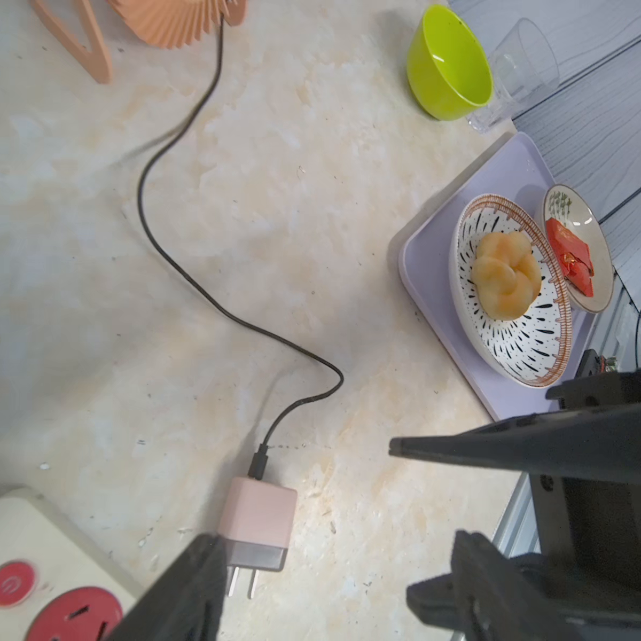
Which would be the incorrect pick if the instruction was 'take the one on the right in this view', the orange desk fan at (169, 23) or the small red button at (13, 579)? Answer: the small red button
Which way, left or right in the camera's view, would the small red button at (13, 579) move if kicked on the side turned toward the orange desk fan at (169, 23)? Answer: left
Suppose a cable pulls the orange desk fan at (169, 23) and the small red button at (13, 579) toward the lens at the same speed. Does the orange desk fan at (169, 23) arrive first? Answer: no
